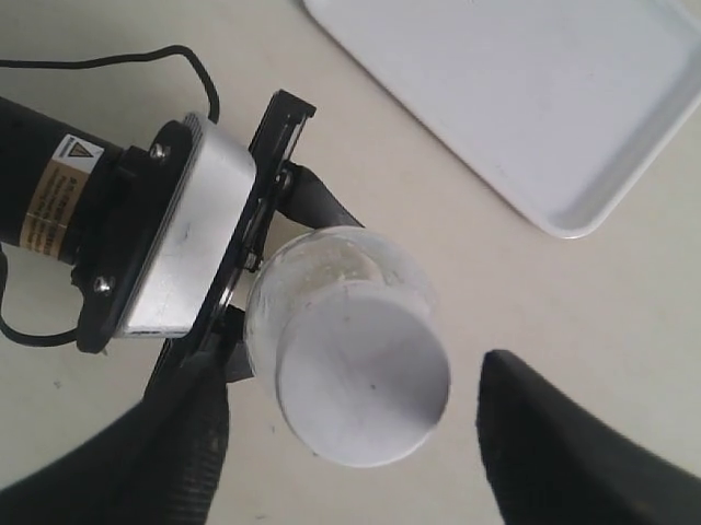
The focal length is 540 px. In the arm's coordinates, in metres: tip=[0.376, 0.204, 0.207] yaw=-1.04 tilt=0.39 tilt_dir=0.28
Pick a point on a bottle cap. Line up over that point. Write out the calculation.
Bottle cap: pixel (362, 377)
Where the gripper would land: (352, 387)
Gap right in the picture ≈ 0.001 m
Gap up in the picture ≈ 0.002 m
Picture right, in the arm's axes = (cos(yaw), sin(yaw)) = (cos(-1.04), sin(-1.04)) = (0.506, -0.862)
Picture up, in the arm's axes = (-sin(yaw), cos(yaw)) = (0.862, 0.506)
Move = gap right × picture right + gap up × picture up = 0.001 × (0.506, -0.862) + 0.002 × (0.862, 0.506) = (0.002, 0.000) m
Target = tip + move = (0.376, 0.204) + (0.002, 0.000) = (0.378, 0.204) m
Length of the move = √(0.002² + 0.000²) = 0.002 m
Lined up before moving (within 0.02 m)? 0.002 < 0.02, so yes
